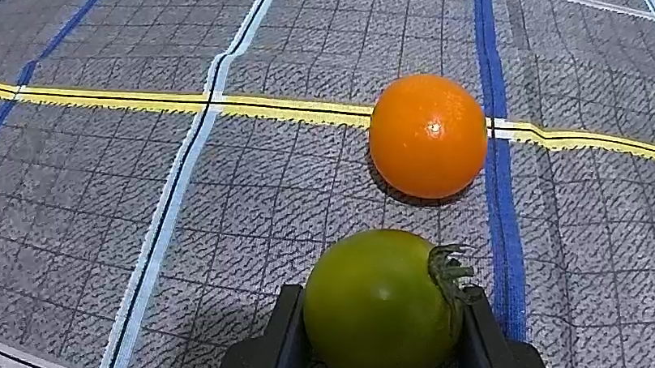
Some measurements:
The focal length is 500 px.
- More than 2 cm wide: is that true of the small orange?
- Yes
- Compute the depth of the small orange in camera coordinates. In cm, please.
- 13.3 cm
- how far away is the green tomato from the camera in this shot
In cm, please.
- 9.7 cm
